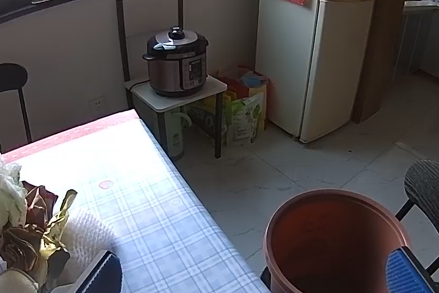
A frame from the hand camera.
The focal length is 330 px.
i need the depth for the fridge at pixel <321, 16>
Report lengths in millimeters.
1458 millimeters

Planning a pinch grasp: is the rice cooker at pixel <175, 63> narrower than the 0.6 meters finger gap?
Yes

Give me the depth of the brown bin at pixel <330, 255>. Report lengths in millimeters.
676 millimeters

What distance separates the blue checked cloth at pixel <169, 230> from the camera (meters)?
0.492 meters

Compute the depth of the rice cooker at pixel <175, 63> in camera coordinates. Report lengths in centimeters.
132.6 centimeters

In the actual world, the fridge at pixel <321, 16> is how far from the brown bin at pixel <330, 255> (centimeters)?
119.9 centimeters

